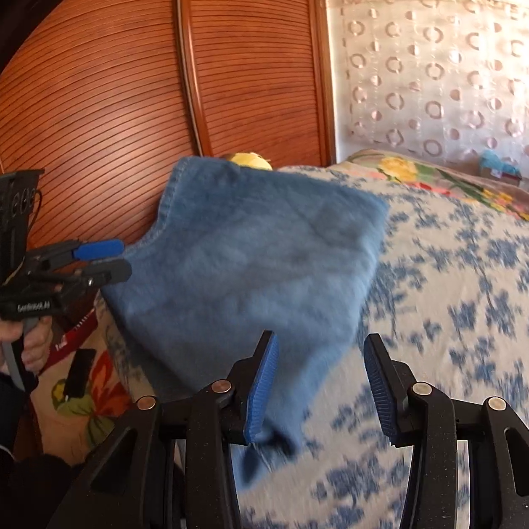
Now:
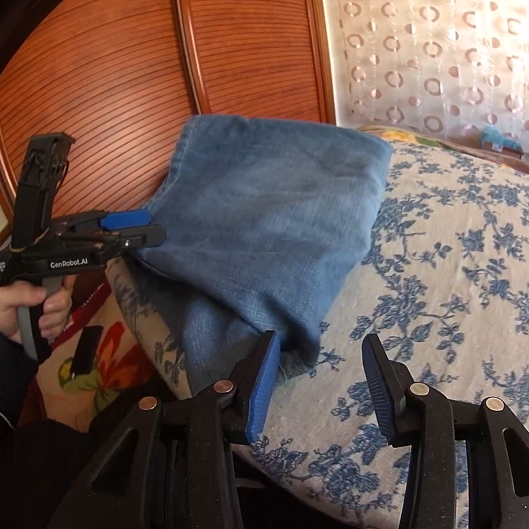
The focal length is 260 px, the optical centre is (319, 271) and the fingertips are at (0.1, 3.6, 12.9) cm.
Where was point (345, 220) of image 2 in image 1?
[333, 306]
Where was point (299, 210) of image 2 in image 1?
[286, 292]
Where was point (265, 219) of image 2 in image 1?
[251, 300]
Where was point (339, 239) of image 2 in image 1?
[325, 329]
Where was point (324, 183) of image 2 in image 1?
[315, 256]
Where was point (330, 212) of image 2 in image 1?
[318, 296]
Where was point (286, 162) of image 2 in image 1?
[276, 222]
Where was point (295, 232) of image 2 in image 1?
[281, 318]
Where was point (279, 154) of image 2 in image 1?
[269, 211]
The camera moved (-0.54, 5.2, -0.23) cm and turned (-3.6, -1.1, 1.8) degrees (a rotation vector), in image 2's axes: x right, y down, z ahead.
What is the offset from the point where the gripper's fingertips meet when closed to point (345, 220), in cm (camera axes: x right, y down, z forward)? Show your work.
In image 1: (333, 306)
Lens distortion: small
With the camera's turn undone = (333, 306) rotated by (3.6, 1.1, -1.8) degrees = (339, 289)
Parallax in y = 289 − 220 = 69 px
Pixels from centre = 289 − 271 = 18 px
Depth = (focal length × move down − pixels from centre × move ahead) ÷ parallax = (260 × 5.2 − 18 × (-0.23)) ÷ 69 = (1352 − (-4.14)) ÷ 69 = 1356.14 ÷ 69 = 19.7 cm
Right of the camera = (x − centre x) × depth ÷ focal length = (345 − 319) × 19.7 ÷ 260 = 2.0 cm
Down from the camera = (y − centre y) × depth ÷ focal length = (220 − 271) × 19.7 ÷ 260 = -3.9 cm
Offset = (right, down, depth) − fingertips = (2.0, -3.9, 19.7) − (0.1, 3.6, 12.9) = (1.9, -7.5, 6.8) cm
If I closed now, would that point be between the fingertips? no
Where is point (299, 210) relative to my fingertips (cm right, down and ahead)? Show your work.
In image 1: (286, 292)
Lens distortion: small
With the camera's turn undone = (286, 292) rotated by (3.6, 1.1, -1.8) degrees = (292, 277)
Parallax in y = 277 − 210 = 67 px
Pixels from centre = 277 − 271 = 6 px
Depth = (focal length × move down − pixels from centre × move ahead) ÷ parallax = (260 × 5.2 − 6 × (-0.23)) ÷ 67 = (1352 − (-1.38)) ÷ 67 = 1353.38 ÷ 67 = 20.2 cm
Right of the camera = (x − centre x) × depth ÷ focal length = (299 − 319) × 20.2 ÷ 260 = -1.6 cm
Down from the camera = (y − centre y) × depth ÷ focal length = (210 − 271) × 20.2 ÷ 260 = -4.7 cm
Offset = (right, down, depth) − fingertips = (-1.6, -4.7, 20.2) − (0.1, 3.6, 12.9) = (-1.7, -8.3, 7.3) cm
If I closed now, would that point be between the fingertips? no
